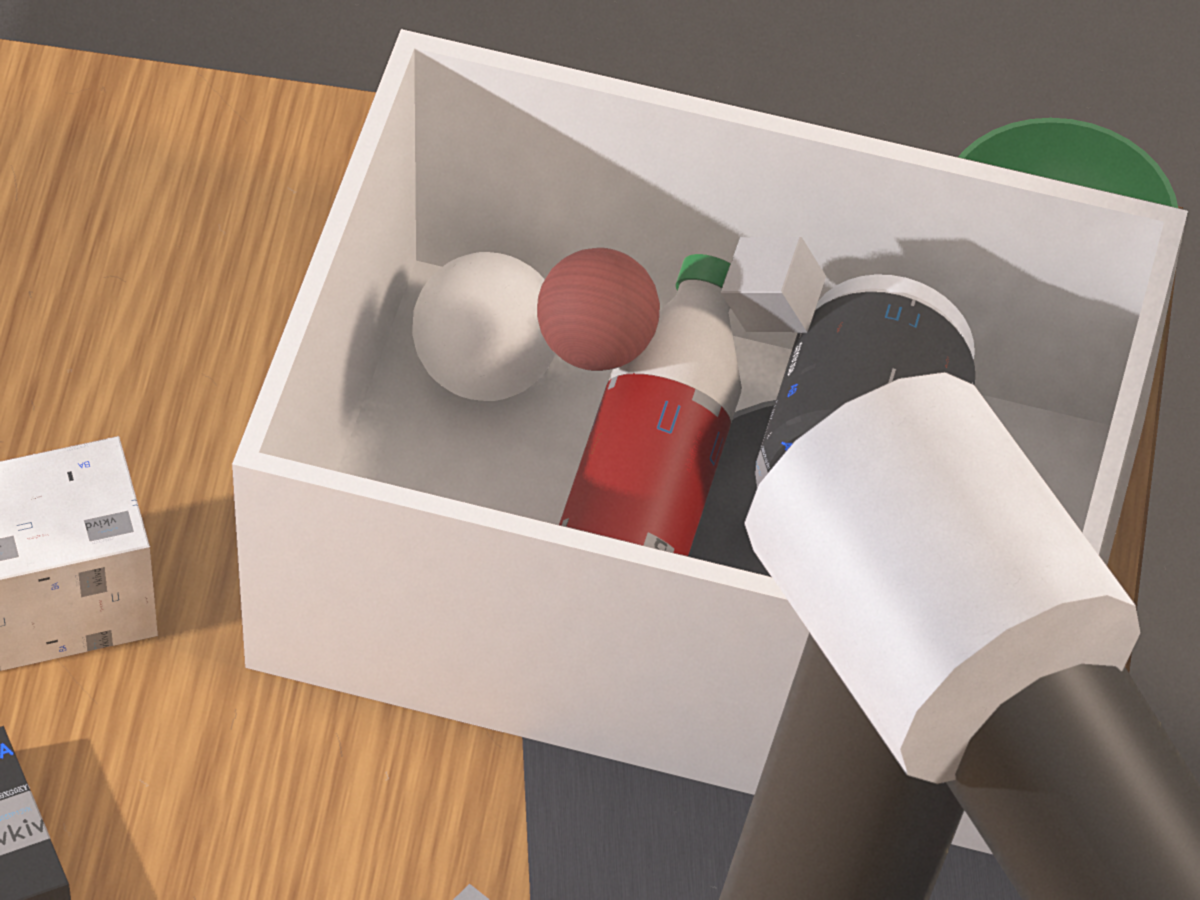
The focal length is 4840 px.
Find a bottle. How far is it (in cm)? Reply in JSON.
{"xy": [663, 423], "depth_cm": 222.6}
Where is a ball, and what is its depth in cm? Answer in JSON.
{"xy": [482, 327], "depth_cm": 231.7}
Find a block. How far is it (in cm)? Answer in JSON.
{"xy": [773, 284], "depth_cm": 223.3}
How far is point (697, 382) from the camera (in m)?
2.24
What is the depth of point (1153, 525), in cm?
326.3
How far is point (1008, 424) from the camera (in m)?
2.37
